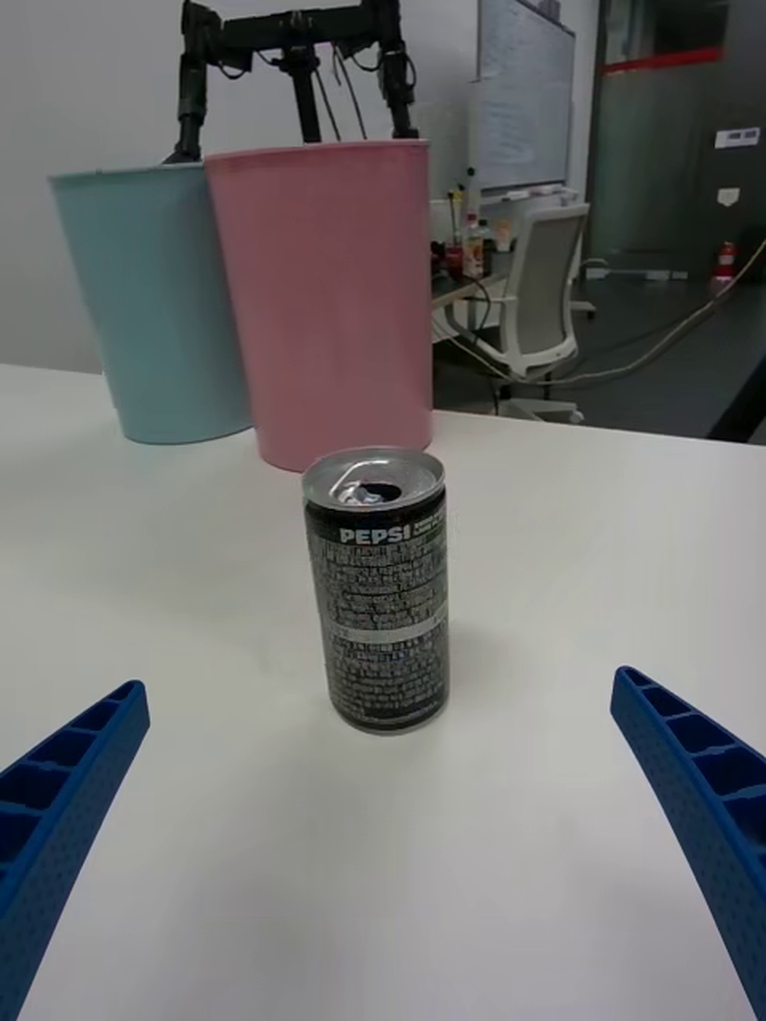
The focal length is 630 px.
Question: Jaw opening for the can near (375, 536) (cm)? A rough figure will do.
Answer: 5

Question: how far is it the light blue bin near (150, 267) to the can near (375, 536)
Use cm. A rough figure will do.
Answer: 40

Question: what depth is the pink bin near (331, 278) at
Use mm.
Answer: 417

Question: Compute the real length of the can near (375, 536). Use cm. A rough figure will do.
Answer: 11

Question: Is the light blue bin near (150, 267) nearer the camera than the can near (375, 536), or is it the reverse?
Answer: can

